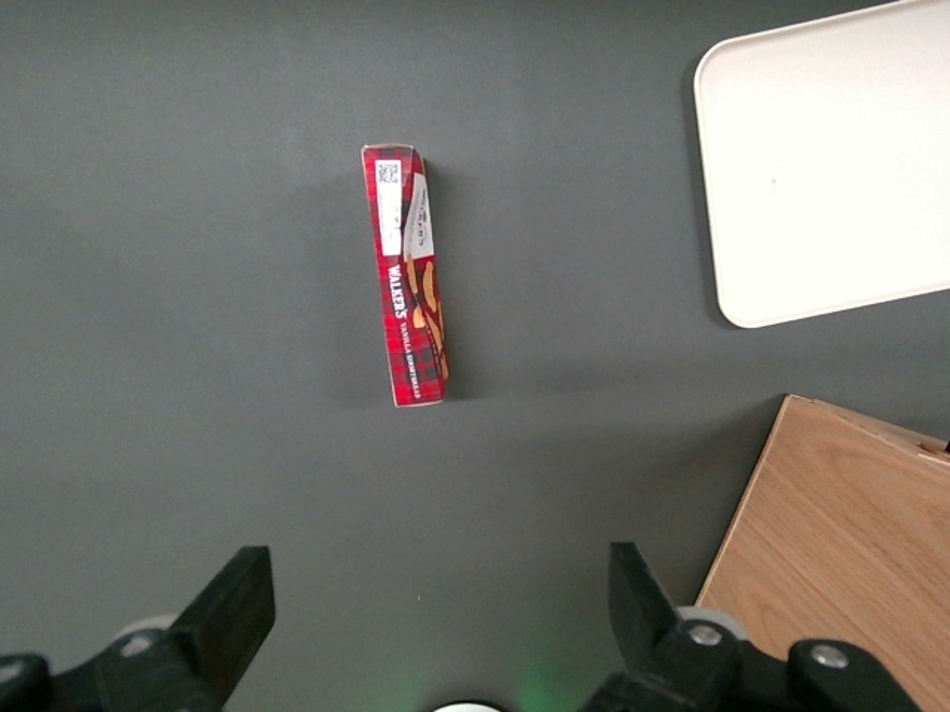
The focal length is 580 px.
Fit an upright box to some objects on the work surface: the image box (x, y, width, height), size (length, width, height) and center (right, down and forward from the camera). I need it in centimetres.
1. red plaid cookie box: [362, 144, 86, 262], [20.2, 4.5, 12.0], [-5.3, -7.2, 50.5] cm

